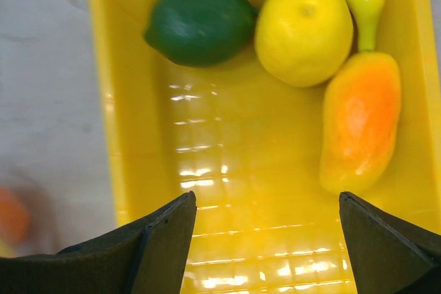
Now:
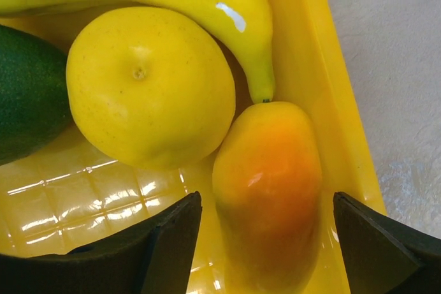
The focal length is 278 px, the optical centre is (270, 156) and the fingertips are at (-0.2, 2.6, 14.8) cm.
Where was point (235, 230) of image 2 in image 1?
[340, 125]
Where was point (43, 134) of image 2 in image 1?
[234, 48]
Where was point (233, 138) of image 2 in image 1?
[343, 71]
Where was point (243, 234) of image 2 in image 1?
[343, 128]
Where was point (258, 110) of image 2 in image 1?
[363, 55]
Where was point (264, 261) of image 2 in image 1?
[356, 149]
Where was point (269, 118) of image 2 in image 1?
[370, 61]
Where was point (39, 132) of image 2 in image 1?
[234, 46]
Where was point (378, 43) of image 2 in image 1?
out of view
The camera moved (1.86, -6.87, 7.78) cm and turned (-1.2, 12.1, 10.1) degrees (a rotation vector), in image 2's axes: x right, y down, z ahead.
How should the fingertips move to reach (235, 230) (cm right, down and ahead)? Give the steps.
Same point in image 1: (340, 125)
Lens distortion: small
With the camera's turn undone = (340, 125) rotated by (1.2, -12.1, -10.1) degrees = (273, 114)
Shift in y = 114 - 230 = -116 px
Pixels from centre = 114 - 156 = -42 px
Depth = (focal length × move down - pixels from centre × move ahead) / shift = (278 × (-6.87) - (-42) × 7.78) / (-116) = (-1909.86 - (-326.76)) / (-116) = -1583.1 / (-116) = 13.6 cm
Right of the camera = (x - centre x) × depth / focal length = (235 - 270) × 13.6 / 278 = -1.7 cm
Down from the camera = (y - centre y) × depth / focal length = (230 - 156) × 13.6 / 278 = 3.6 cm
From the fingertips = (right, down, depth) - fingertips = (-1.7, 3.6, 13.6) - (-0.2, 2.6, 14.8) = (-1.5, 1.0, -1.2) cm
Between the fingers? yes
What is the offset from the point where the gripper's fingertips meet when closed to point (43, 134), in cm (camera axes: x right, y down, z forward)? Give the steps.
Same point in image 1: (234, 48)
Lens distortion: small
With the camera's turn undone = (234, 48) rotated by (1.2, -12.1, -10.1) degrees = (151, 49)
Shift in x = 151 - 43 = 108 px
Pixels from centre = 151 - 270 = -119 px
Depth = (focal length × move right - pixels from centre × move ahead) / shift = (278 × 1.86 - (-119) × 7.78) / 108 = (517.08 - (-925.82)) / 108 = 1442.9 / 108 = 13.4 cm
Right of the camera ≈ -11.2 cm
Down from the camera ≈ -1.1 cm
From the fingertips = (right, down, depth) - fingertips = (-11.2, -1.1, 13.4) - (-0.2, 2.6, 14.8) = (-11.0, -3.7, -1.4) cm
Between the fingers? no
